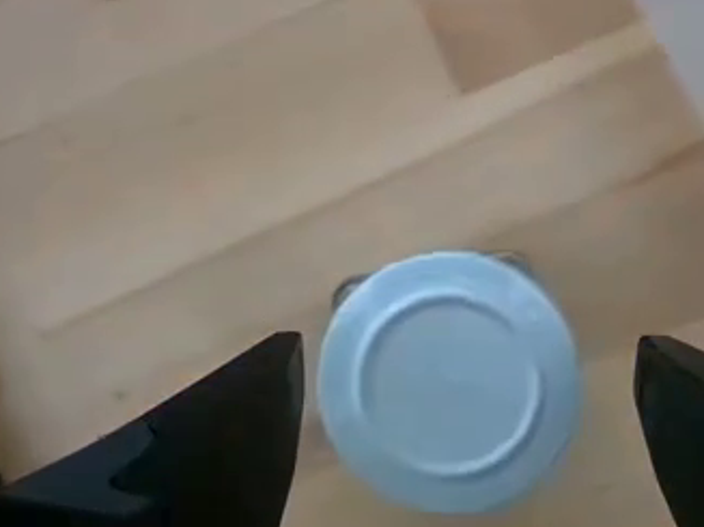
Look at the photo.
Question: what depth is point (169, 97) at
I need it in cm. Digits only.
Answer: 23.1

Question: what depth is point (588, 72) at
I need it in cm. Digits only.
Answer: 21.5

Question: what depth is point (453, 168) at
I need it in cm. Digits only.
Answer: 22.0

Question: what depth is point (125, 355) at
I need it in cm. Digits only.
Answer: 23.4

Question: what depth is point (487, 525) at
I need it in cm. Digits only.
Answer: 21.8

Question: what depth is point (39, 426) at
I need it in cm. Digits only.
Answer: 23.8

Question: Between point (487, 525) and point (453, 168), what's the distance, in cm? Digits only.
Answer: 11.3

